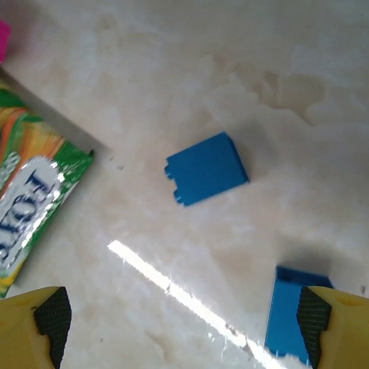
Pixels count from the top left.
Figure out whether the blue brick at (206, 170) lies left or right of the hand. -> The lateral correction needed for the blue brick at (206, 170) is to the right.
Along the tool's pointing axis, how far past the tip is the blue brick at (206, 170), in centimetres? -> Along the tool axis, the blue brick at (206, 170) sits beyond the tool tip by 9.2 centimeters.
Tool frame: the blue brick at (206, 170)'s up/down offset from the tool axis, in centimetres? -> In the tool frame, the up-or-down offset from the tool line to the blue brick at (206, 170) is 0.6 centimeters up.
